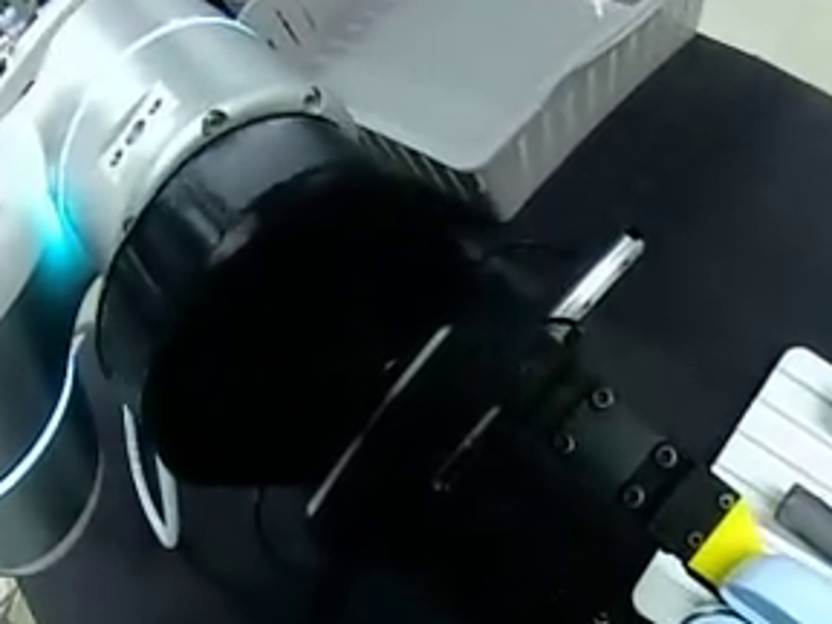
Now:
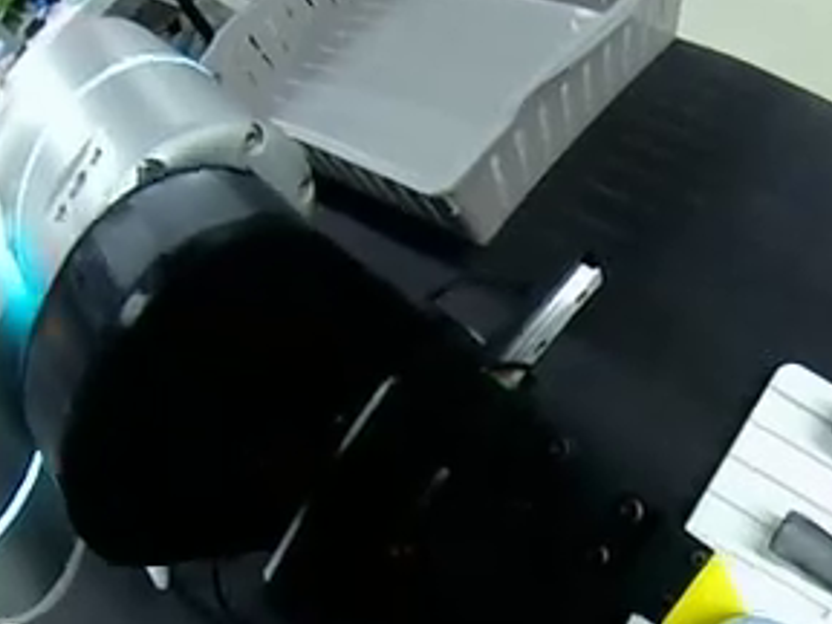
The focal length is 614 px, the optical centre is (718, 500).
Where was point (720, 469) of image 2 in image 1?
[729, 443]
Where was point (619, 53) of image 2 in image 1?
[643, 45]
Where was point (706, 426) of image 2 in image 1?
[715, 402]
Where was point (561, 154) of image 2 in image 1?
[584, 139]
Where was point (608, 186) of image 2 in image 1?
[628, 171]
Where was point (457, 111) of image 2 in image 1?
[483, 92]
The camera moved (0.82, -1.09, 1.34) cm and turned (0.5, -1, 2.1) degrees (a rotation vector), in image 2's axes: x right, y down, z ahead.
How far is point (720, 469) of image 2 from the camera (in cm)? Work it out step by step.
In image 1: (729, 443)
Lens distortion: small
Corrected for the turn = (729, 443) rotated by (-0.5, 1, -2.1) degrees = (738, 448)
Disparity in y = 448 − 469 = -21 px
Pixels from centre = 448 − 500 = -52 px
Depth = (focal length × move down − pixels from centre × move ahead) ÷ disparity = (614 × (-1.09) − (-52) × 1.34) ÷ (-21) = (-669.26 − (-69.68)) ÷ (-21) = -599.58 ÷ (-21) = 28.6 cm
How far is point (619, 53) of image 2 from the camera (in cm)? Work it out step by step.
In image 1: (643, 45)
Lens distortion: too large to triangulate
Depth ≈ 28.7 cm
